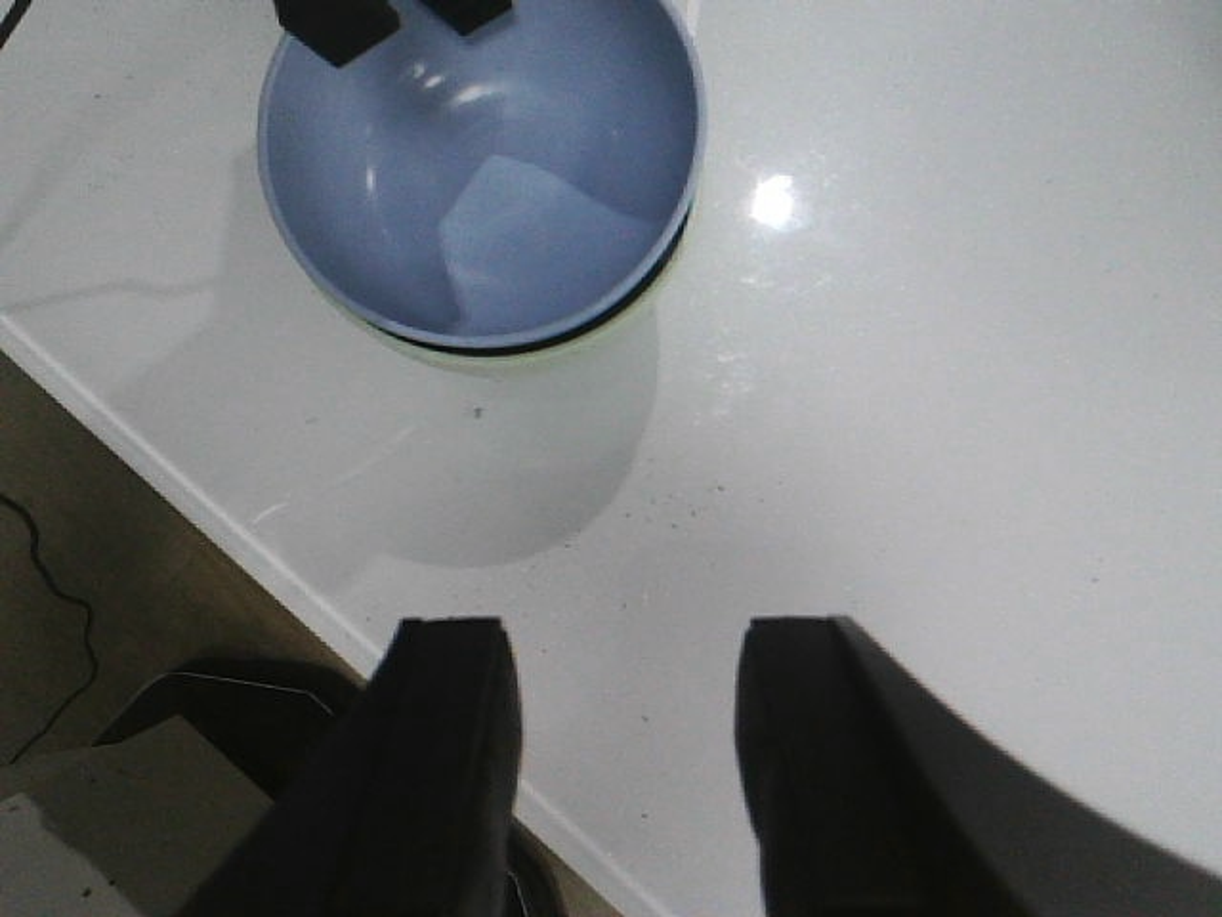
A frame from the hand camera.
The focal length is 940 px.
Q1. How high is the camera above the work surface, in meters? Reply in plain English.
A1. It's 0.322 m up.

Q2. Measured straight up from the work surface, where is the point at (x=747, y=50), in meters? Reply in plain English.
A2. It's 0.000 m up.

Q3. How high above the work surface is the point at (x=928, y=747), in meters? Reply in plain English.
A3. Its height is 0.232 m.

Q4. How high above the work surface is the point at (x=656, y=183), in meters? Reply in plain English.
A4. It's 0.046 m up.

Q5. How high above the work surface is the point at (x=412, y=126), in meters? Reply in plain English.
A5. It's 0.032 m up.

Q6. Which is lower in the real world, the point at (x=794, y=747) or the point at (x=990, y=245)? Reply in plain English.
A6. It's the point at (x=990, y=245).

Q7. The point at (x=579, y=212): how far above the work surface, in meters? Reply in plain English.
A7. It's 0.020 m up.

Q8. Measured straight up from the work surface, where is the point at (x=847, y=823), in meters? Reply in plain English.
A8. It's 0.231 m up.

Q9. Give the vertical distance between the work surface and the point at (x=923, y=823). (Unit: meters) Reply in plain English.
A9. It's 0.235 m up.

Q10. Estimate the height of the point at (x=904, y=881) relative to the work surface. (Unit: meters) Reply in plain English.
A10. Its height is 0.235 m.

